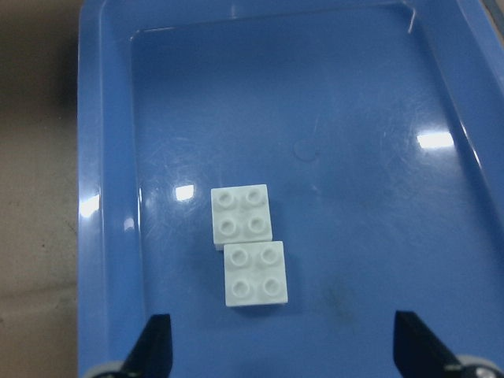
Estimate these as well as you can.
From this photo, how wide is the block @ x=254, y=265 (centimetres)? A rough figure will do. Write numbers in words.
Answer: Three centimetres
